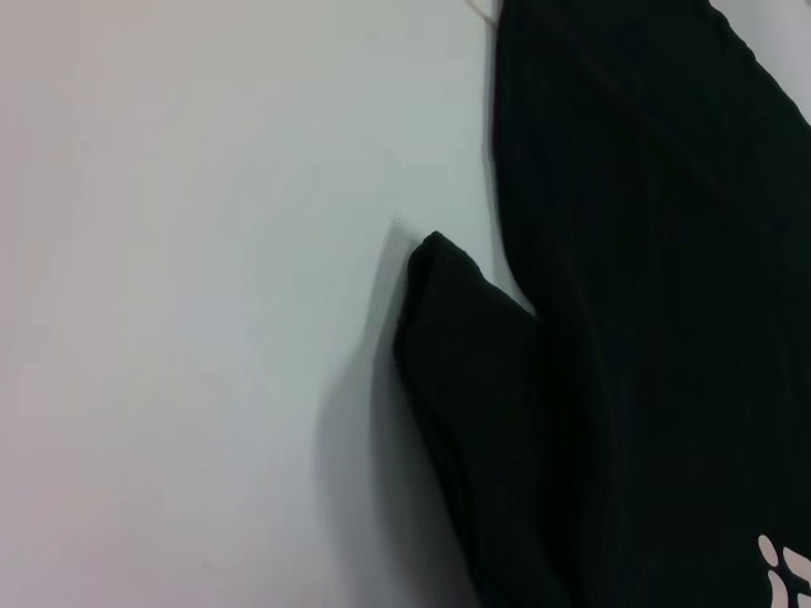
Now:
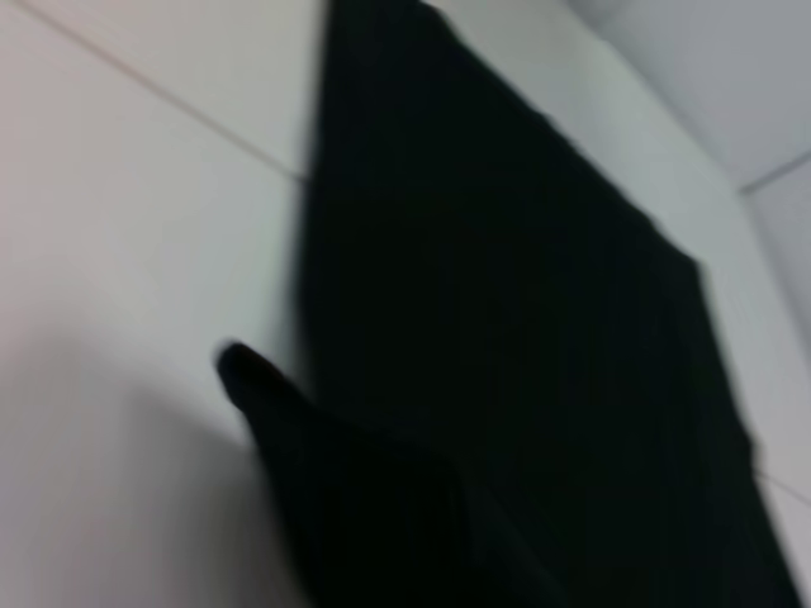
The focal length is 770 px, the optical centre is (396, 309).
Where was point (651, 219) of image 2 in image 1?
out of view
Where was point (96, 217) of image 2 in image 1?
[313, 21]
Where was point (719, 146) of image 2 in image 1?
out of view
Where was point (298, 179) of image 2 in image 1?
[491, 23]
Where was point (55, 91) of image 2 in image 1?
out of view
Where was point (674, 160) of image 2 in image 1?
out of view
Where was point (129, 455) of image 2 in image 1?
[349, 259]
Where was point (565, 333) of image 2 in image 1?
[747, 237]
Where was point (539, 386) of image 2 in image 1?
[722, 284]
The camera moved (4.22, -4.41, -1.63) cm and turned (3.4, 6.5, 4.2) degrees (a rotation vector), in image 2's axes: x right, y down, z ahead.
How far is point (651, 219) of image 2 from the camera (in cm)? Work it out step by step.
Match in image 1: out of view, so can't triangulate
Depth by eye: about 75.9 cm
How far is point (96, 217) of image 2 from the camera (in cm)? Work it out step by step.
Match in image 1: (313, 21)
Lens distortion: small
Corrected for the turn = (313, 21) rotated by (-3.4, -6.5, -4.2) degrees = (206, 77)
Parallax in y = 77 - 217 = -140 px
Pixels from centre = 77 - 309 = -232 px
Depth = (focal length * move down - pixels from centre * move ahead) / parallax = (770 * (-4.41) - (-232) * (-1.63)) / (-140) = (-3395.7 - 378.16) / (-140) = -3773.86 / (-140) = 27.0 cm
